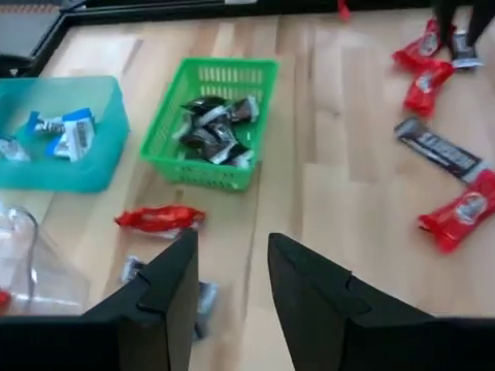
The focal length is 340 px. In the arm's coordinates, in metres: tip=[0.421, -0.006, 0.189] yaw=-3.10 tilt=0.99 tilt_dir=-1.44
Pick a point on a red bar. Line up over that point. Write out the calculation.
Red bar: at (160, 217)
Spot straight below the gripper: (252, 355)
Gap right in the picture ≈ -0.076 m
Gap up in the picture ≈ 0.119 m
Picture right, in the arm's axes = (cos(yaw), sin(yaw)) = (cos(-3.10), sin(-3.10)) = (-0.999, -0.042)
Picture up, in the arm's axes = (-sin(yaw), cos(yaw)) = (0.042, -0.999)
Move = gap right × picture right + gap up × picture up = -0.076 × (-0.999, -0.042) + 0.119 × (0.042, -0.999) = (0.081, -0.116) m
Target = tip + move = (0.421, -0.006) + (0.081, -0.116) = (0.502, -0.122) m
Length of the move = √(0.081² + (-0.116)²) = 0.141 m
Lined up already (within 0.02 m)? 0.141 ≥ 0.02, so no
